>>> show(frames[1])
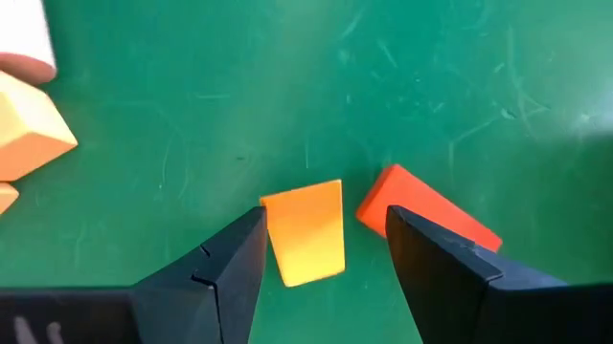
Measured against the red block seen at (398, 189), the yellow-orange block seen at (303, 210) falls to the left in the image.
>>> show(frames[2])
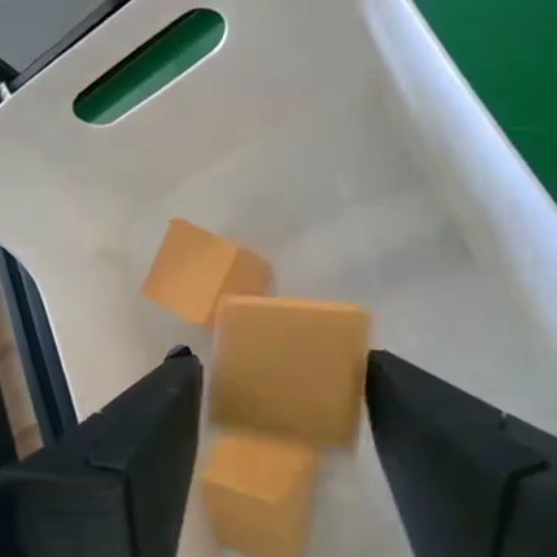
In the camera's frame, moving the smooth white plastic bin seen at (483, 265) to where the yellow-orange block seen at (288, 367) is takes 2.8 inches to the left, 0.9 inches down and 2.5 inches back.
